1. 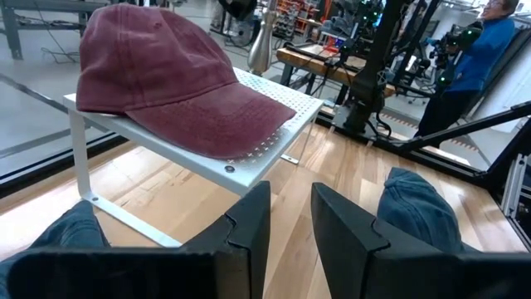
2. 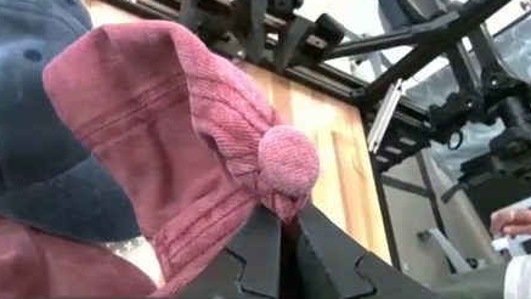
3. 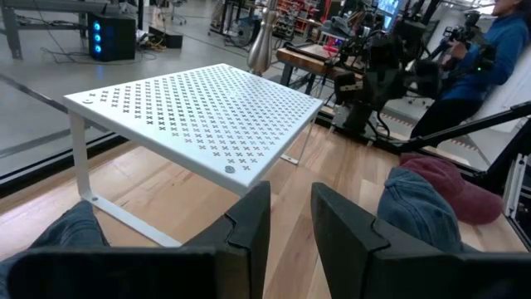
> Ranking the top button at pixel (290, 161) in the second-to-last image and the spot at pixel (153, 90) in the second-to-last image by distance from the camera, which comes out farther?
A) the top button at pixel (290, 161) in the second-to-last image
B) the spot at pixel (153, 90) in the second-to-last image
B
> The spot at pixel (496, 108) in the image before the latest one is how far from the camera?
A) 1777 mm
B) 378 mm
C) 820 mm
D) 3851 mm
C
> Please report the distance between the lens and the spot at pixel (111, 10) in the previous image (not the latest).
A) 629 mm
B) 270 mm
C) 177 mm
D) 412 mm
A
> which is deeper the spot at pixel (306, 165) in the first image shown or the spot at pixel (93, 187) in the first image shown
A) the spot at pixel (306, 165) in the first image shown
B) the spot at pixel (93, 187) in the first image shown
A
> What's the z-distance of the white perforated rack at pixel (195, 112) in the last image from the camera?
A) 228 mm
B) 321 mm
B
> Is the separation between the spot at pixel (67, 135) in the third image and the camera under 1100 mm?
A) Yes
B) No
B
